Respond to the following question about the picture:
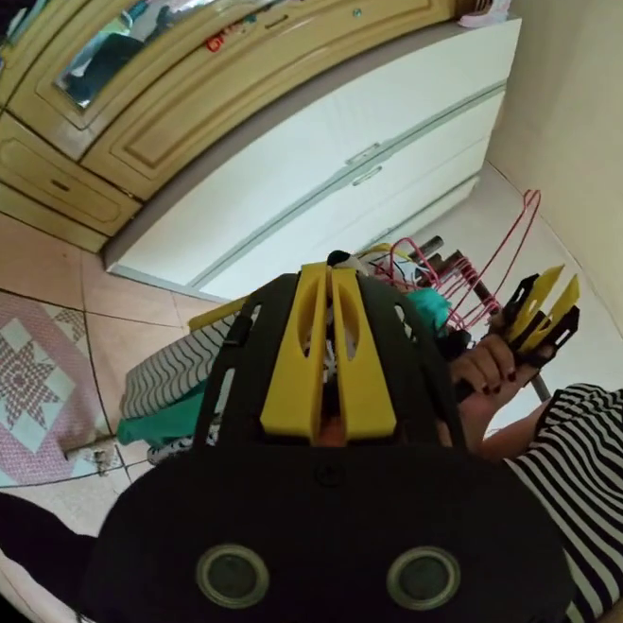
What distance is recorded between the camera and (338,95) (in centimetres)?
99.6

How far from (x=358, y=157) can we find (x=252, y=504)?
1.767m

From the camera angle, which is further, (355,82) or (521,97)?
(521,97)

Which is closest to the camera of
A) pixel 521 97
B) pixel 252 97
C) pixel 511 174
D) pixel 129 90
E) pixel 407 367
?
pixel 407 367

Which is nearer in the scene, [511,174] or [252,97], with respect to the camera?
[252,97]

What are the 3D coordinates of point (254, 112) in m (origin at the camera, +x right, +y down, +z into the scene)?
(-0.292, -0.944, 1.027)

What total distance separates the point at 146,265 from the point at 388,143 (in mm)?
1755

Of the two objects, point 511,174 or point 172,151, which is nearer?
point 172,151

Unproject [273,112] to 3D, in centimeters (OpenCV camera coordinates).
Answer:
(-19.7, -94.1, 102.9)

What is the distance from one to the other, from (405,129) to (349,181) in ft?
1.715

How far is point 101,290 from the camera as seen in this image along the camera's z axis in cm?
129.1

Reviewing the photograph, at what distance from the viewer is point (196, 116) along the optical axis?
910 mm

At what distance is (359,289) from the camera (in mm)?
105

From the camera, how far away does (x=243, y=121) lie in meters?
1.061

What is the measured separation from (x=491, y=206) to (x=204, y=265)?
11.666 ft

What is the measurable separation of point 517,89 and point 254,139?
9.613 ft

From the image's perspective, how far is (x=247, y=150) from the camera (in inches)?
42.99

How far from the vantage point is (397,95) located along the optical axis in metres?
1.113

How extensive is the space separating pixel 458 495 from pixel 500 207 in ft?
13.241

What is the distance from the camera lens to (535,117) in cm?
167.1

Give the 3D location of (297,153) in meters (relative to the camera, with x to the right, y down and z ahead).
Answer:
(-0.085, -0.831, 1.243)

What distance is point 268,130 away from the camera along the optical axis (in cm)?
104.0

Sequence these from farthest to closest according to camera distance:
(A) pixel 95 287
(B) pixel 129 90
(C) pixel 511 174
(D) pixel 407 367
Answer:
(C) pixel 511 174
(A) pixel 95 287
(B) pixel 129 90
(D) pixel 407 367
